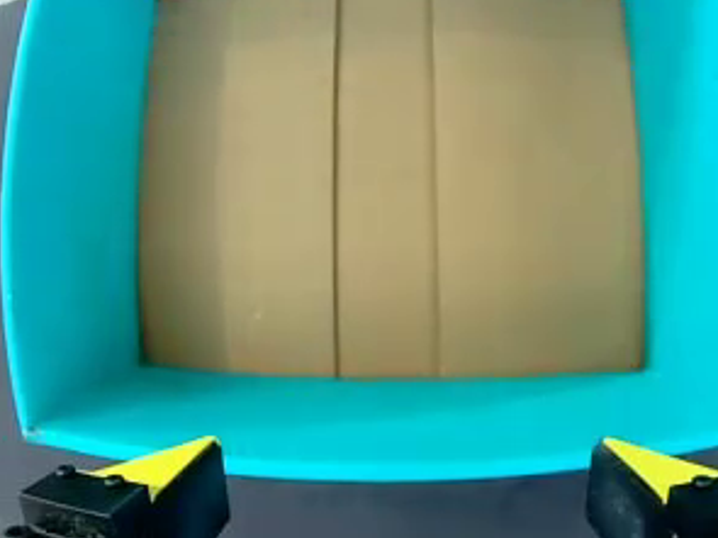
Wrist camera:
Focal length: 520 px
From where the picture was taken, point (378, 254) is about 13 inches away.
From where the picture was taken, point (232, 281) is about 13 inches away.
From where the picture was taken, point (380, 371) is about 13 inches away.
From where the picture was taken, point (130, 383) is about 12 inches away.
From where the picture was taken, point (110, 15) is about 11 inches away.
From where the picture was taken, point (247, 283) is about 13 inches away.
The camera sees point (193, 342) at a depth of 14 inches.
